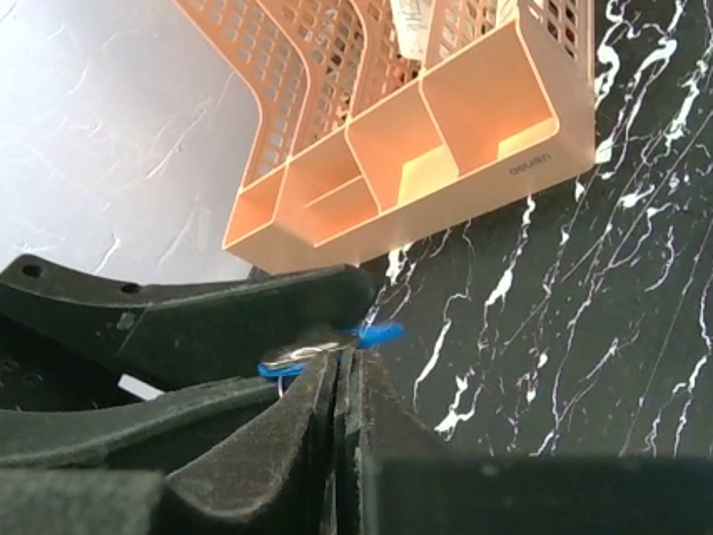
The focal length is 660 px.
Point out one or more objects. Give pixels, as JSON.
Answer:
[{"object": "key", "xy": [298, 361]}]

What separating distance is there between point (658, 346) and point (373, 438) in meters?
0.290

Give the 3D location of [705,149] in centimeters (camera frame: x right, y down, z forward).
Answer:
(19.7, -6.7, 36.5)

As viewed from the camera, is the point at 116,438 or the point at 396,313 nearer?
the point at 116,438

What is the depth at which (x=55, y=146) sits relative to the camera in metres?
0.664

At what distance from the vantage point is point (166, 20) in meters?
0.708

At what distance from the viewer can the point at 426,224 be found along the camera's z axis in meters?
0.516

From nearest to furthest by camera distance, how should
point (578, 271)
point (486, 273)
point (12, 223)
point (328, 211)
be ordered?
point (578, 271) < point (486, 273) < point (328, 211) < point (12, 223)

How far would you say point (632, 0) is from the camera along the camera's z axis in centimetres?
46.8

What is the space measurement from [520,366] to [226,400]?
275 mm

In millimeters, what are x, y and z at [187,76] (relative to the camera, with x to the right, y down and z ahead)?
(-183, -207, 725)

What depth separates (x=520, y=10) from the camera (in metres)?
0.411

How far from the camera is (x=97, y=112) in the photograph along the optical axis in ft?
2.236

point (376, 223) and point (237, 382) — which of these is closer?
point (237, 382)

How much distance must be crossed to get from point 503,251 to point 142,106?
442mm

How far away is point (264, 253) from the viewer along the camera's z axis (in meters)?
0.595

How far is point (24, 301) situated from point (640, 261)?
309 millimetres

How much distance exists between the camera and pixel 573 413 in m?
0.354
